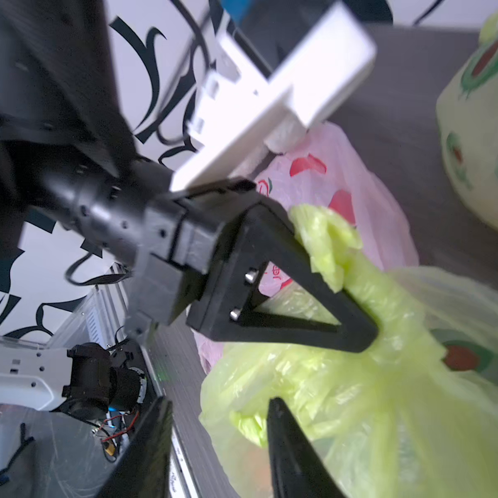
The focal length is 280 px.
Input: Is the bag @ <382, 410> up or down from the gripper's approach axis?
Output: down
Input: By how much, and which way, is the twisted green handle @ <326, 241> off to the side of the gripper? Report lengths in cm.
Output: right 3.8 centimetres
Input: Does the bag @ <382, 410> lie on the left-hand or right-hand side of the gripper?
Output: right
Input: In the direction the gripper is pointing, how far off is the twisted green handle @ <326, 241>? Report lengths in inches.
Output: 1.5 inches
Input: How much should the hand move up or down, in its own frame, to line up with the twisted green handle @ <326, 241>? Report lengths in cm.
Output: up 4.2 centimetres
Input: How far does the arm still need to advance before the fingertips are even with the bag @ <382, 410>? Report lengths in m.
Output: 0.022 metres
